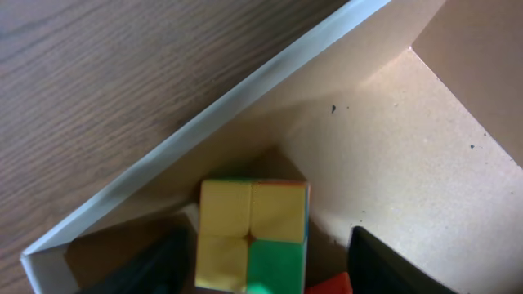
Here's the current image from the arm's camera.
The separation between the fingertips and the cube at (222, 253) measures 1 inch.
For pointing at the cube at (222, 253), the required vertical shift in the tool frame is down.
